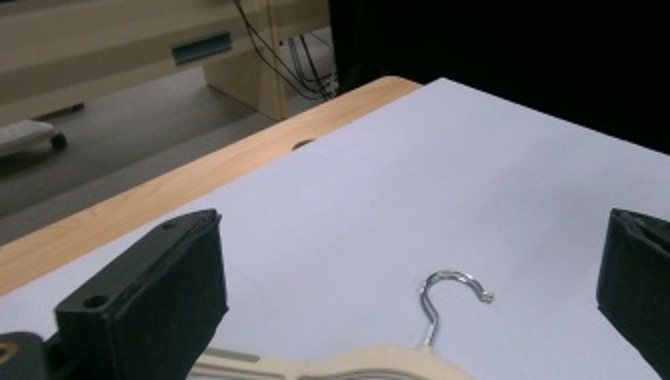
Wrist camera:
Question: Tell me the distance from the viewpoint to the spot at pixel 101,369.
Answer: approx. 6.2 cm

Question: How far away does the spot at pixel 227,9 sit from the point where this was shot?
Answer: approx. 150.4 cm

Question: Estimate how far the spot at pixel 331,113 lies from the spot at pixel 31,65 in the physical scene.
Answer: approx. 101.6 cm

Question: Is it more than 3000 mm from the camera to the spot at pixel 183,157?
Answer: no

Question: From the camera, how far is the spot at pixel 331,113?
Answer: approx. 62.3 cm

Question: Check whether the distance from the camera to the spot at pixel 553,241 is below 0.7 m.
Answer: yes

